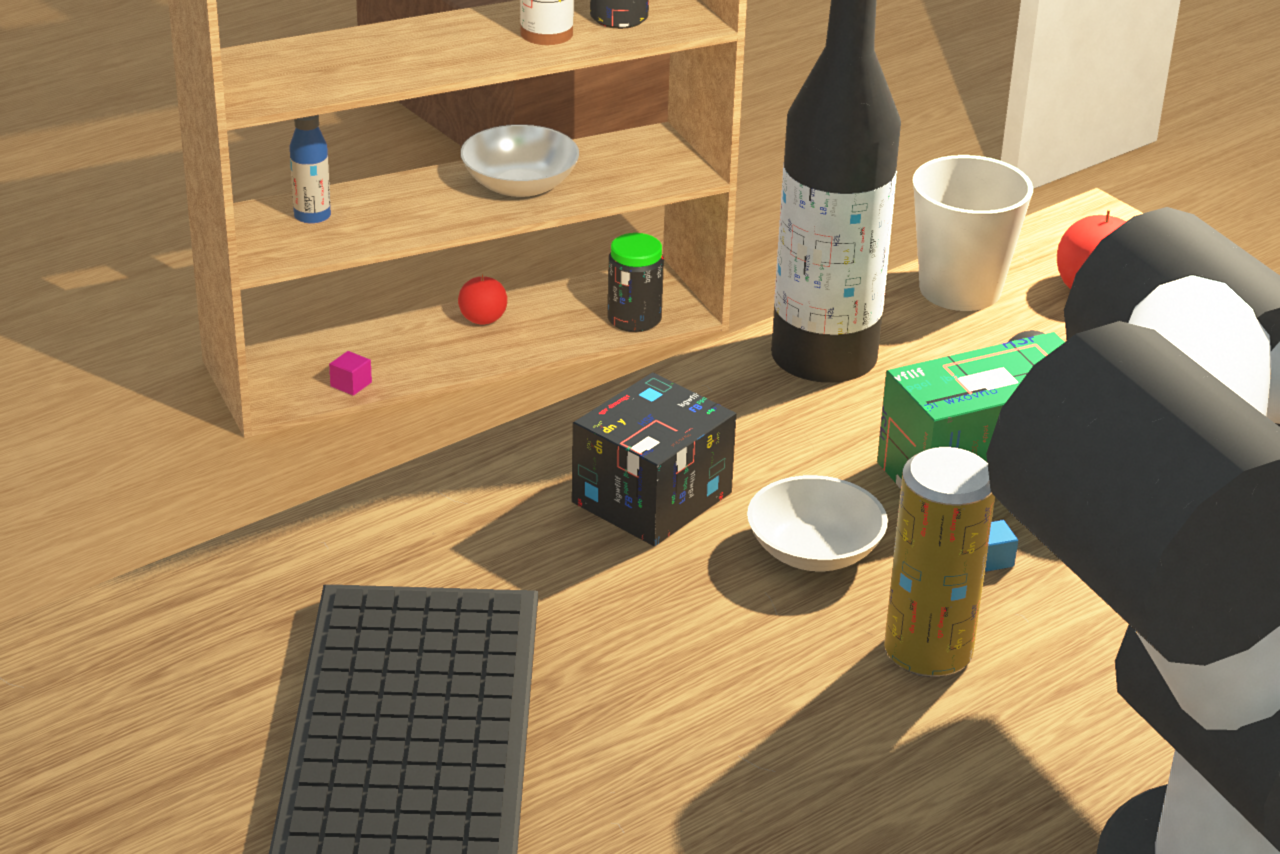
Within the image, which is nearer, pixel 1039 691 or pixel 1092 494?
pixel 1092 494

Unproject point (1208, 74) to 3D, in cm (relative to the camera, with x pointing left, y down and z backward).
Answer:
(-92.3, -57.2, -382.8)

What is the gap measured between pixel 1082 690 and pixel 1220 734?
0.890 feet

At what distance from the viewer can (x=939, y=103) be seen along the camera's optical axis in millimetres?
3718

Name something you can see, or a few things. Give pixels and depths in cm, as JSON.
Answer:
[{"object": "box", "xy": [653, 458], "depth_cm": 145.5}, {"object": "can", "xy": [939, 561], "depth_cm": 133.6}]

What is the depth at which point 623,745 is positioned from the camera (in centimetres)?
133.4

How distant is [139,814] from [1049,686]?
52.6cm

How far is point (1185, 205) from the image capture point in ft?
11.371

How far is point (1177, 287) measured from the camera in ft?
4.170

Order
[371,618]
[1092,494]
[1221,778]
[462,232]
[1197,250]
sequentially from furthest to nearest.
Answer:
1. [462,232]
2. [371,618]
3. [1197,250]
4. [1221,778]
5. [1092,494]

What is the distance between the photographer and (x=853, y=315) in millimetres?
1617

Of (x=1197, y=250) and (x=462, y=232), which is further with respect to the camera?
(x=462, y=232)

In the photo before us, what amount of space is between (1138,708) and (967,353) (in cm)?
41.7

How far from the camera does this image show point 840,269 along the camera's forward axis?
62.73 inches

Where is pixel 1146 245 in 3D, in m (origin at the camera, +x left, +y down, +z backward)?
(-0.283, -0.102, -1.319)

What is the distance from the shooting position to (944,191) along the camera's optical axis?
1.744m

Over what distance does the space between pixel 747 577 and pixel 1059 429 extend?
477 mm

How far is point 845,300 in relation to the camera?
1608 millimetres
